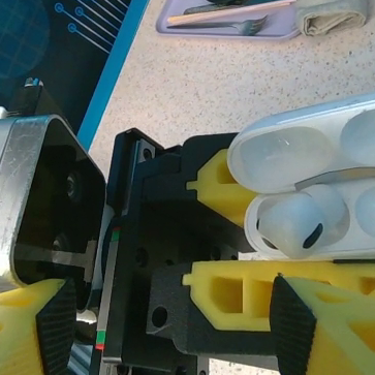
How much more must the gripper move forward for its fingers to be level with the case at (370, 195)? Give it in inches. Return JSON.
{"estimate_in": 0.8}
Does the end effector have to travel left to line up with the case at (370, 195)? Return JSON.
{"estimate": false}
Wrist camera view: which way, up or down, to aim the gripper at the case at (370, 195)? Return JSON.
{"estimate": "up"}
